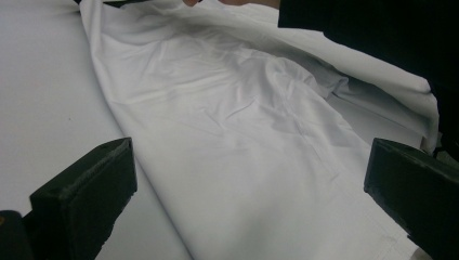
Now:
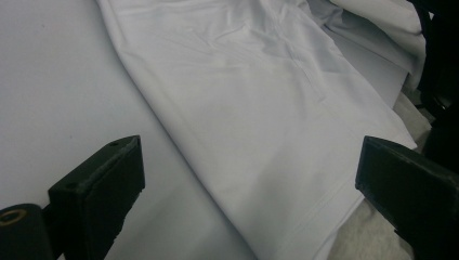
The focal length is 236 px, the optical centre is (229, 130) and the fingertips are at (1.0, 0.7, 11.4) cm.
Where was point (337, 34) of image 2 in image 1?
[344, 100]
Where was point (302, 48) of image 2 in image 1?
[311, 123]
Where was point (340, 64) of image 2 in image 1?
[350, 138]
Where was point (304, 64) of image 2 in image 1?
[314, 139]
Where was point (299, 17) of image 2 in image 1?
[306, 93]
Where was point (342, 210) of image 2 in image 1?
out of view
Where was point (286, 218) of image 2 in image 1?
out of view
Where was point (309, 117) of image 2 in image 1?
[321, 199]
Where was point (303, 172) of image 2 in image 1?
out of view
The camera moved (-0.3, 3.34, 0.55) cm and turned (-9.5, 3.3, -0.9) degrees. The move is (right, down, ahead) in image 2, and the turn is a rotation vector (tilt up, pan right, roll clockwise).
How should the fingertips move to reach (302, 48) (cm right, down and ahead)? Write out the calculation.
Match in image 1: (311, 123)
Lens distortion: small
With the camera's turn undone = (311, 123) rotated by (9.5, -3.3, 0.9) degrees = (298, 85)
Parallax in y = 85 - 48 = 37 px
Pixels from centre = 85 - 130 = -45 px
Depth = (focal length · move down - pixels from centre · move ahead) / parallax = (236 · 3.34 - (-45) · 0.55) / 37 = (788.24 - (-24.75)) / 37 = 812.99 / 37 = 22.0 cm
Right of the camera = (x - centre x) · depth / focal length = (302 - 229) · 22.0 / 236 = 6.8 cm
Down from the camera = (y - centre y) · depth / focal length = (48 - 130) · 22.0 / 236 = -7.6 cm
From the fingertips = (right, down, depth) - fingertips = (6.8, -7.6, 22.0) - (1.0, 0.7, 11.4) = (5.8, -8.3, 10.6) cm
Between the fingers? no
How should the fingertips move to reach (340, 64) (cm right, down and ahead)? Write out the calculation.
Match in image 1: (350, 138)
Lens distortion: small
With the camera's turn undone = (350, 138) rotated by (9.5, -3.3, 0.9) degrees = (334, 101)
Parallax in y = 101 - 64 = 37 px
Pixels from centre = 101 - 130 = -29 px
Depth = (focal length · move down - pixels from centre · move ahead) / parallax = (236 · 3.34 - (-29) · 0.55) / 37 = (788.24 - (-15.95)) / 37 = 804.19 / 37 = 21.7 cm
Right of the camera = (x - centre x) · depth / focal length = (340 - 229) · 21.7 / 236 = 10.2 cm
Down from the camera = (y - centre y) · depth / focal length = (64 - 130) · 21.7 / 236 = -6.1 cm
From the fingertips = (right, down, depth) - fingertips = (10.2, -6.1, 21.7) - (1.0, 0.7, 11.4) = (9.2, -6.8, 10.3) cm
Between the fingers? no
